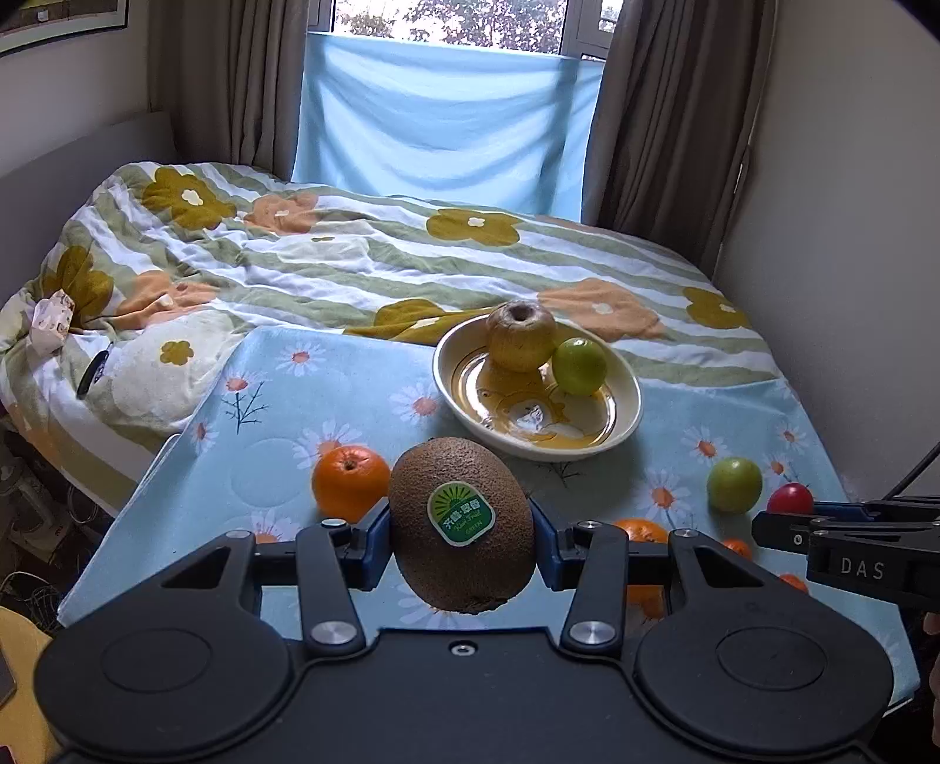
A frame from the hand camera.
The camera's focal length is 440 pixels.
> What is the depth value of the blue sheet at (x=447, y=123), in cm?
It's 135.1 cm away.
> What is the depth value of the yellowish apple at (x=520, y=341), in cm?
It's 39.1 cm away.
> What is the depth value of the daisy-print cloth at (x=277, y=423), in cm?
It's 35.9 cm away.
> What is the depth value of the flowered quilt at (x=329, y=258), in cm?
It's 96.8 cm away.
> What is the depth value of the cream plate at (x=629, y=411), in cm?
It's 38.2 cm away.
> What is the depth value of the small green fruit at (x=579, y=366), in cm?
It's 39.0 cm away.
